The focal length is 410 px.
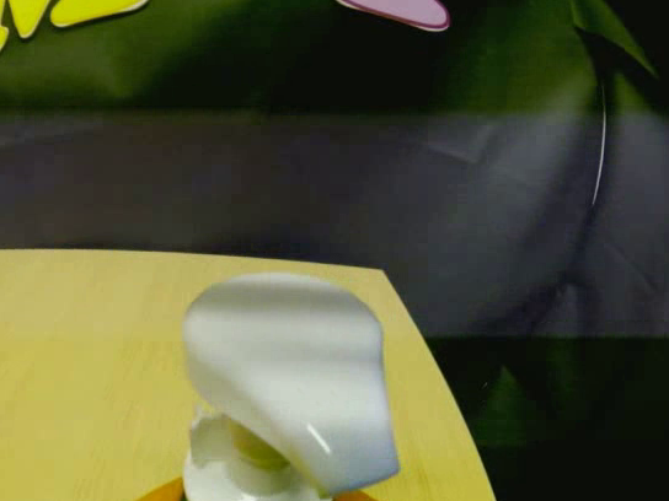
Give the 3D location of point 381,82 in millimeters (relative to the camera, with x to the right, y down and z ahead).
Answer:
(81, -282, 547)

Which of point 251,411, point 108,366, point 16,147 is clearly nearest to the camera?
point 251,411

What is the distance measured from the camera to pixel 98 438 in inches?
8.85

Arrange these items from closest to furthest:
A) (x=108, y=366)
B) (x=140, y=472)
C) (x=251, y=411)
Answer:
(x=251, y=411)
(x=140, y=472)
(x=108, y=366)

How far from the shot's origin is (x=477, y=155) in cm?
61.9

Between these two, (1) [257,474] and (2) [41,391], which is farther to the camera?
(2) [41,391]

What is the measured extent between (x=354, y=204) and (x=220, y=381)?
1.861ft

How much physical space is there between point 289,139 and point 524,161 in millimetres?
395

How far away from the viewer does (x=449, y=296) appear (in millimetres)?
751

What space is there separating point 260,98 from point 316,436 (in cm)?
54.5

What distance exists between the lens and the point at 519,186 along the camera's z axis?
65.6 centimetres

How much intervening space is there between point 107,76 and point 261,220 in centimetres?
34.0

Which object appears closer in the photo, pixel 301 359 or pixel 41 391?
pixel 301 359

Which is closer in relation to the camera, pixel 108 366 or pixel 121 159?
pixel 108 366

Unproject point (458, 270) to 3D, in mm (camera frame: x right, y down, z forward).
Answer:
(227, 31, 722)

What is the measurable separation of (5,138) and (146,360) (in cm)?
47.5

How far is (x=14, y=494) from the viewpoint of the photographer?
154 millimetres

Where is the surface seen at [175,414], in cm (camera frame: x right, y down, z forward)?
(-12.0, 13.9, 26.6)

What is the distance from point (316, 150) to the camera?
0.574m

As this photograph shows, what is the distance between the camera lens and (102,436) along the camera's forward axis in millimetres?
228

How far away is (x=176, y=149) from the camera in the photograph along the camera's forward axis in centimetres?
53.2

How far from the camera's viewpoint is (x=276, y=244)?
63.3 centimetres

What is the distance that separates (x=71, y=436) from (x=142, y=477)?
7.1 cm
